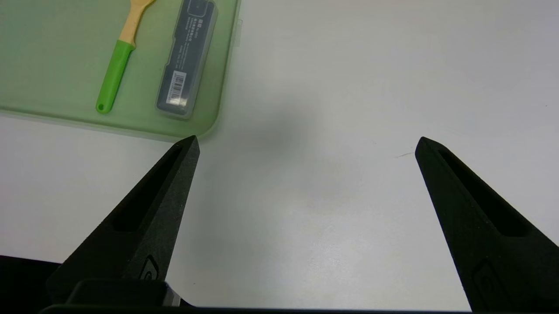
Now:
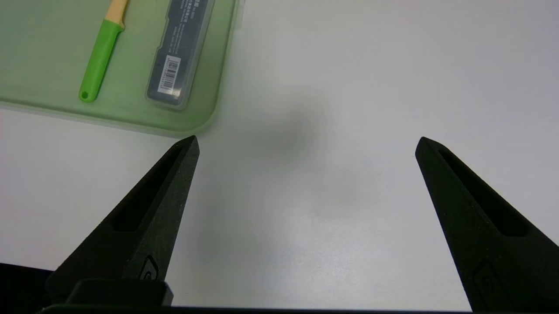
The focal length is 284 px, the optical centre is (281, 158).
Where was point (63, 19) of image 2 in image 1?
[82, 40]
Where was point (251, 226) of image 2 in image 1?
[251, 222]
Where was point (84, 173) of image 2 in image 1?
[100, 177]
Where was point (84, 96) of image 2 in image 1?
[100, 108]
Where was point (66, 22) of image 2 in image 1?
[84, 42]
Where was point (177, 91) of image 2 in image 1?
[183, 102]
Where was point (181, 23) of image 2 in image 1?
[187, 42]
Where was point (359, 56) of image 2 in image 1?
[346, 68]
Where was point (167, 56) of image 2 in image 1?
[174, 72]
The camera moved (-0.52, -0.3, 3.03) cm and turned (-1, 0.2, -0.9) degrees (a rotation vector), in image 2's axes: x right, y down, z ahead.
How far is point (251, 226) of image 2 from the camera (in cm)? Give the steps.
Match in image 1: (251, 222)
Lens distortion: small
Corrected for the turn = (251, 222) rotated by (1, -0.2, 0.9) degrees = (249, 216)
Shift in y = 216 − 226 = -10 px
Pixels from centre = 216 − 158 = 58 px
Depth = (focal length × move down − pixels from centre × move ahead) ÷ shift = (284 × (-0.3) − 58 × 3.03) ÷ (-10) = (-85.2 − 175.74) ÷ (-10) = -260.94 ÷ (-10) = 26.1 cm
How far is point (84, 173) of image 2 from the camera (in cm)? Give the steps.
Match in image 1: (100, 177)
Lens distortion: small
Corrected for the turn = (100, 177) rotated by (1, -0.2, 0.9) degrees = (99, 169)
Shift in x = 99 − 84 = 15 px
Pixels from centre = 99 − 281 = -182 px
Depth = (focal length × move right − pixels from centre × move ahead) ÷ shift = (284 × (-0.52) − (-182) × 3.03) ÷ 15 = (-147.68 − (-551.46)) ÷ 15 = 403.78 ÷ 15 = 26.9 cm
